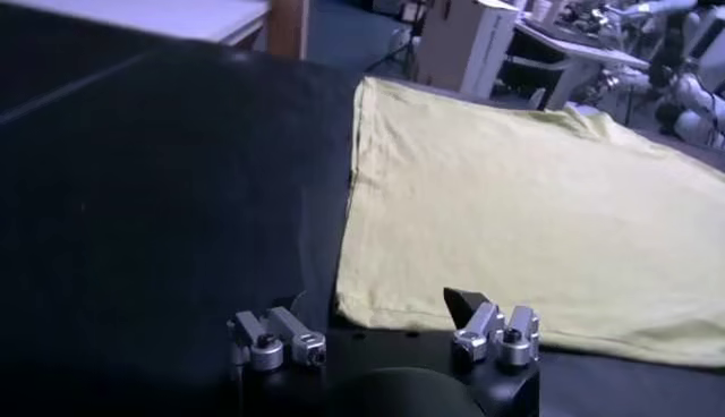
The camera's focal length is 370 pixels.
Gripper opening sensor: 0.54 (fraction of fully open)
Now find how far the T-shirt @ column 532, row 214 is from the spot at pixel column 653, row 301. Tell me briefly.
Just about 12.5 centimetres.

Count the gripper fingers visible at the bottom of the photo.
Two

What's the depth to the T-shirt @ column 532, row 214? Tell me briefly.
38.8 centimetres, roughly.

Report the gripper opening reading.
0.54 of fully open

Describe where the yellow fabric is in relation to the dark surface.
The yellow fabric is lying on top of the dark surface.

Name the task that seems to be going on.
Folding or flattening fabric

